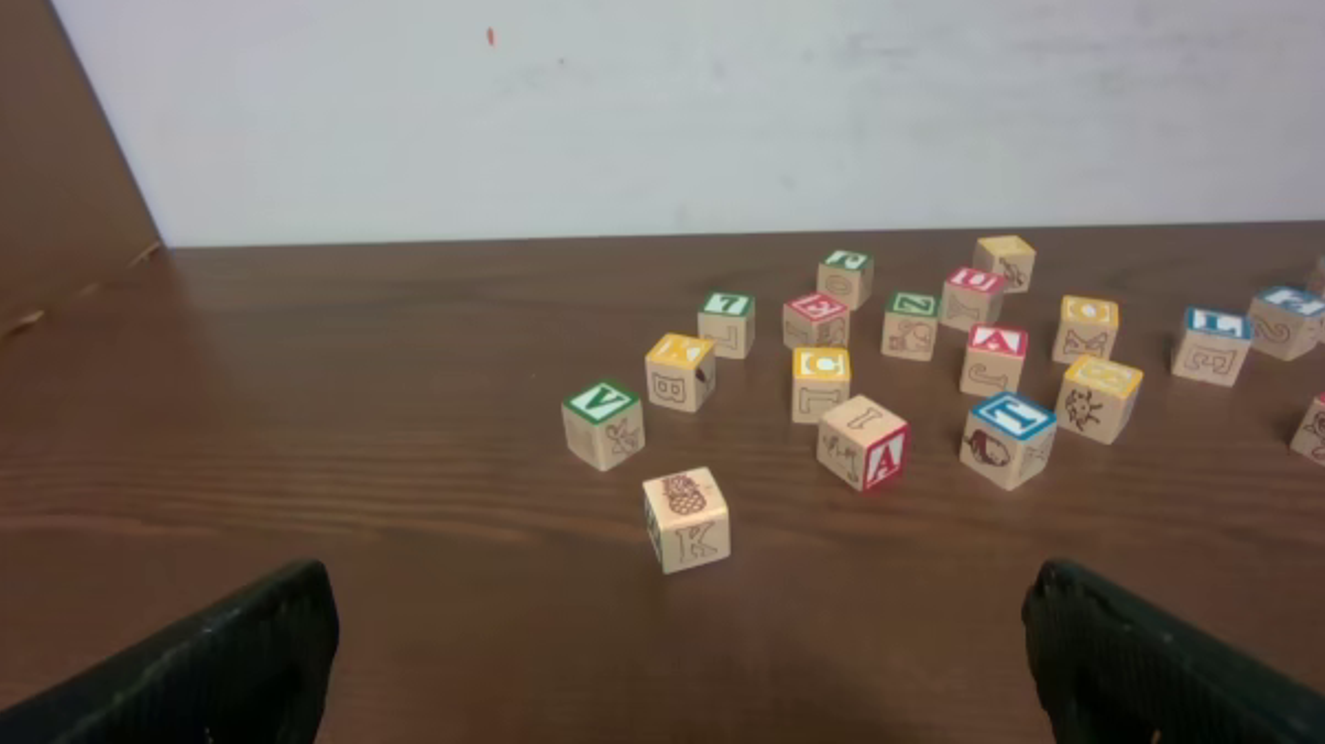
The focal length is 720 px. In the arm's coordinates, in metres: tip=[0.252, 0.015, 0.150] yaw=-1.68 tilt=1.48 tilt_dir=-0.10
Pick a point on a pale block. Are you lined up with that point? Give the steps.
Pale block: at (685, 518)
Going straight down, the gripper lands: below the picture
Error right in the picture ≈ -0.001 m
Error up in the picture ≈ 0.150 m
Picture right, in the arm's axes = (cos(yaw), sin(yaw)) = (cos(-1.68), sin(-1.68)) = (-0.109, -0.994)
Picture up, in the arm's axes = (-sin(yaw), cos(yaw)) = (0.994, -0.109)
Move = error right × picture right + error up × picture up = -0.001 × (-0.109, -0.994) + 0.150 × (0.994, -0.109) = (0.149, -0.015) m
Target = tip + move = (0.252, 0.015) + (0.149, -0.015) = (0.401, 0.000) m
Distance to move = √(0.149² + (-0.015)²) = 0.150 m
Lined up (within 0.02 m)? 0.150 ≥ 0.02, so no
